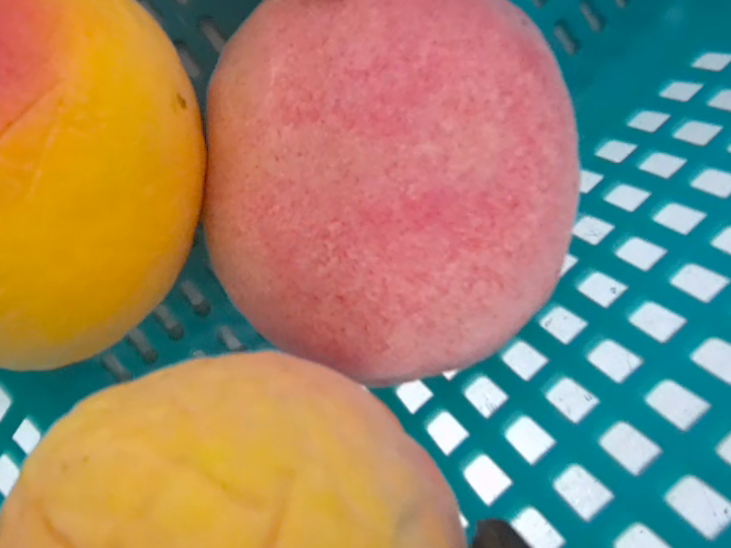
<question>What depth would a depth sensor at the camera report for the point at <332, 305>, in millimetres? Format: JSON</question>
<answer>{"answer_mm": 116}</answer>
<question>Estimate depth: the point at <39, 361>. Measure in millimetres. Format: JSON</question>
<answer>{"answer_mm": 110}</answer>
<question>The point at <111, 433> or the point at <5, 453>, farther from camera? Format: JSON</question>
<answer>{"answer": "point at <5, 453>"}</answer>
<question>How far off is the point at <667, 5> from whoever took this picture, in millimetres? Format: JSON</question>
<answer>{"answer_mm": 190}</answer>
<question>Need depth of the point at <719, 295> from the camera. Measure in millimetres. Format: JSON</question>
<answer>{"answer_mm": 143}</answer>
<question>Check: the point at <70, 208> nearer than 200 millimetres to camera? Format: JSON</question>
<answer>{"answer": true}</answer>
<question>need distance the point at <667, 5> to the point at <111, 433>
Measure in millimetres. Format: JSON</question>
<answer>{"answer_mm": 174}</answer>
